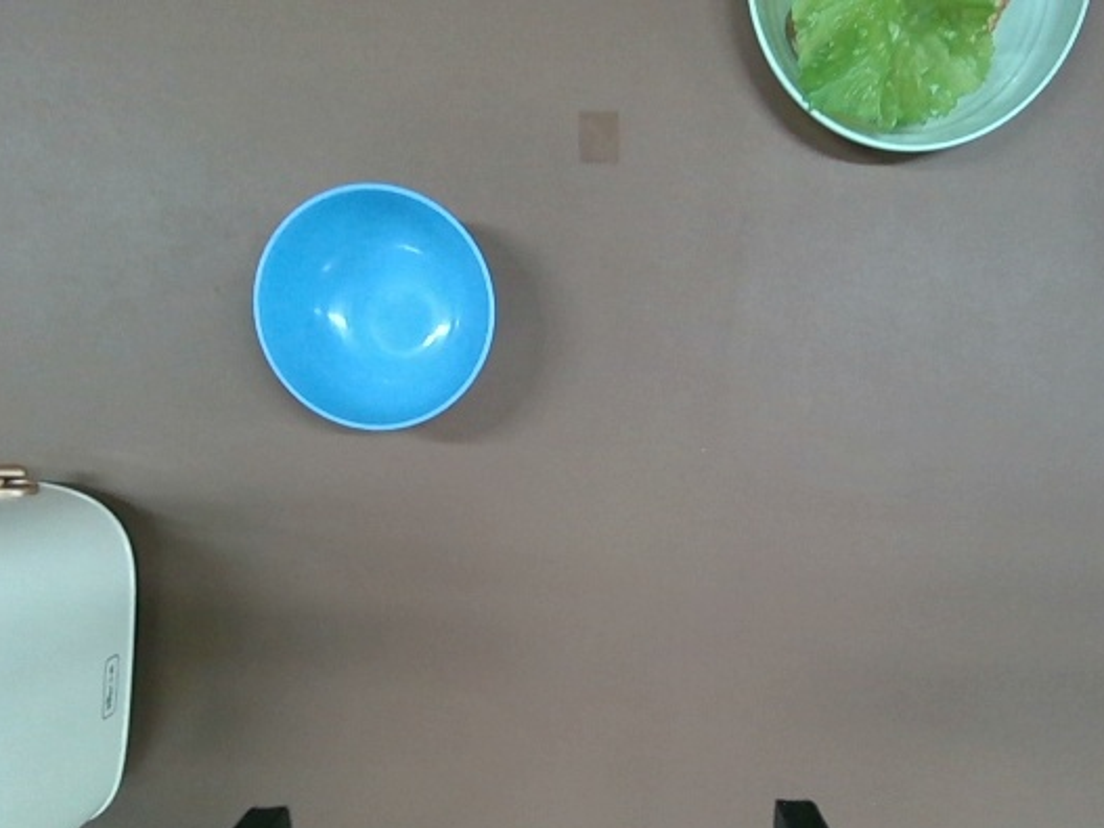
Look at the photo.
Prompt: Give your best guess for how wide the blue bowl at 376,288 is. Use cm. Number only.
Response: 13.3

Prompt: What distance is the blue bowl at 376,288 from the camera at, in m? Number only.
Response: 0.495

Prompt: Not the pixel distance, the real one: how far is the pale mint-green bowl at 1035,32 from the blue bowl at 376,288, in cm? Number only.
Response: 41.8

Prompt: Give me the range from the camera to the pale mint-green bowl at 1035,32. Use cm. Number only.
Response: 47.0

